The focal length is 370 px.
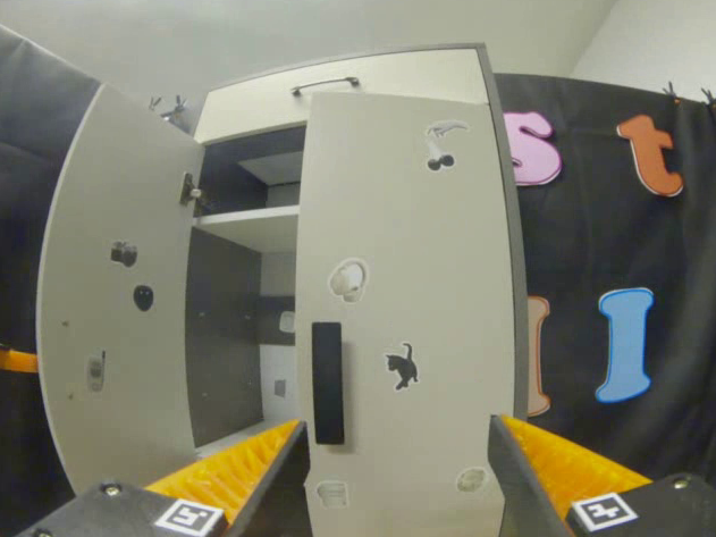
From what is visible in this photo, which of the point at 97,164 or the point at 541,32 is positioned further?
the point at 541,32

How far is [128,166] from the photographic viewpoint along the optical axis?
0.407 m

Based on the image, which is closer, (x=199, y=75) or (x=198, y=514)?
(x=198, y=514)

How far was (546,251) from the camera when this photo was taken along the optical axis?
2.451 feet

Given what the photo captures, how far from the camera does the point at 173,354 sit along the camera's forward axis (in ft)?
1.625

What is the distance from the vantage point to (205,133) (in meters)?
0.591

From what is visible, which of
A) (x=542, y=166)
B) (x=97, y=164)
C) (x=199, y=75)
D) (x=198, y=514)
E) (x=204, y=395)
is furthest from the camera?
(x=199, y=75)

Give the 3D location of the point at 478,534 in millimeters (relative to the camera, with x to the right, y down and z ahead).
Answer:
(149, 407, 344)

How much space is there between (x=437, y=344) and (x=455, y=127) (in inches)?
12.85

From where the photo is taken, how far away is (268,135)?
58.0cm

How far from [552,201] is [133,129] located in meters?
0.852

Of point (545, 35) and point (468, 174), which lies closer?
point (468, 174)

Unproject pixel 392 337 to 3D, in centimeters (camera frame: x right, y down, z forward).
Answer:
(3.9, 9.2, 41.4)

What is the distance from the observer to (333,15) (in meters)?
1.627

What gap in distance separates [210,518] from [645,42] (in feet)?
7.086

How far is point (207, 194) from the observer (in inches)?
23.78

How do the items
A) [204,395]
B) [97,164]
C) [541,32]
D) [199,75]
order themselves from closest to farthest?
[97,164] → [204,395] → [541,32] → [199,75]

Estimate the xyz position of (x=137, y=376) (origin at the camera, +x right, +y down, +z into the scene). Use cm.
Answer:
(-30.5, 16.3, 41.2)

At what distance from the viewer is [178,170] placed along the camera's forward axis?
1.702 ft

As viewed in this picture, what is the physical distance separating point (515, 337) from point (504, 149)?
0.284 m

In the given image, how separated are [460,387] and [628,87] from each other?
1142mm

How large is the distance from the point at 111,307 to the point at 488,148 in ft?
1.784

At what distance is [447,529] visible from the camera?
354 mm
